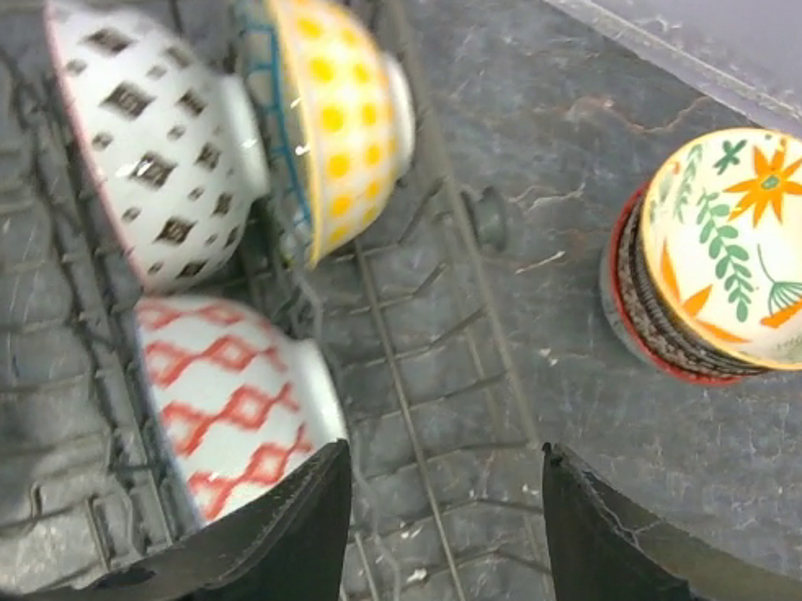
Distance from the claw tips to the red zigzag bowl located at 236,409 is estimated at 9.3 cm.
